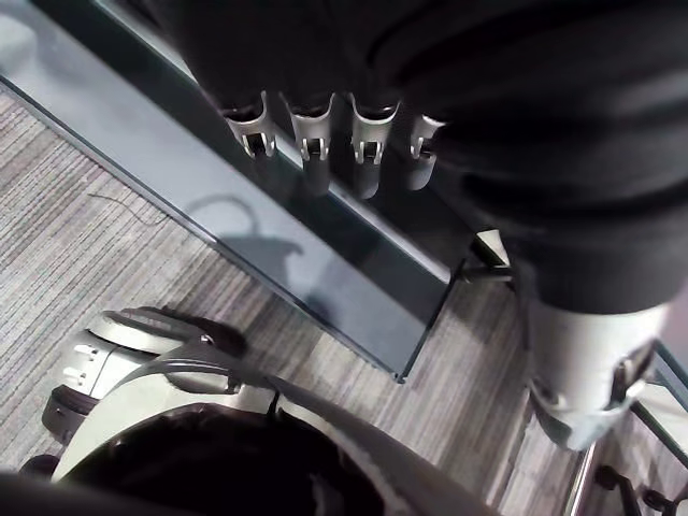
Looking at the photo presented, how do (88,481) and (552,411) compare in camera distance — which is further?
(88,481)

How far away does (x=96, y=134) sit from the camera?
0.413 metres

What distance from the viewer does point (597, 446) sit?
3.929 ft

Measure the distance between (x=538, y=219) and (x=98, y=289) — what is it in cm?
61.8

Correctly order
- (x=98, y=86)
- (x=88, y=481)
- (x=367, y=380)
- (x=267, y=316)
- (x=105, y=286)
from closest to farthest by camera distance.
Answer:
1. (x=88, y=481)
2. (x=98, y=86)
3. (x=105, y=286)
4. (x=267, y=316)
5. (x=367, y=380)

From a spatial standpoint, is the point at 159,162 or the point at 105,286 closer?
the point at 159,162

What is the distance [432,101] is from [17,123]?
68.3 cm

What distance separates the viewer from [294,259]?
0.514 metres

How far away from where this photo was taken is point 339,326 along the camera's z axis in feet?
1.771

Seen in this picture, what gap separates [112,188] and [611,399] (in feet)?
2.140

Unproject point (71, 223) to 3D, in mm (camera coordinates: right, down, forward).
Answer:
(-431, -69, 497)

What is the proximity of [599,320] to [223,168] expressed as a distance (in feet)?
1.620

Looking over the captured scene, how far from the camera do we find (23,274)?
467 millimetres

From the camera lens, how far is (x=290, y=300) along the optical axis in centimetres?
51.1

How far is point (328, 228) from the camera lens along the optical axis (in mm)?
544

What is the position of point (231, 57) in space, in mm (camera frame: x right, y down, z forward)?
(-28, -49, 75)

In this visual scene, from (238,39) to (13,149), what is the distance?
636mm

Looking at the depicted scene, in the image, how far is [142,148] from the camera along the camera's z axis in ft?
1.419

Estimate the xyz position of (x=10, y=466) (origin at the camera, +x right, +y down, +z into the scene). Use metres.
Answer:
(-0.485, 0.279, 0.446)

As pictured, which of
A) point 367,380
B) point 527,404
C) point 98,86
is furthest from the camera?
point 527,404

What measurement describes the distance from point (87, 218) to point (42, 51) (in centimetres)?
22.4

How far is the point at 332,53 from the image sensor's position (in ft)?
0.232

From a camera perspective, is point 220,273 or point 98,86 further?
point 220,273
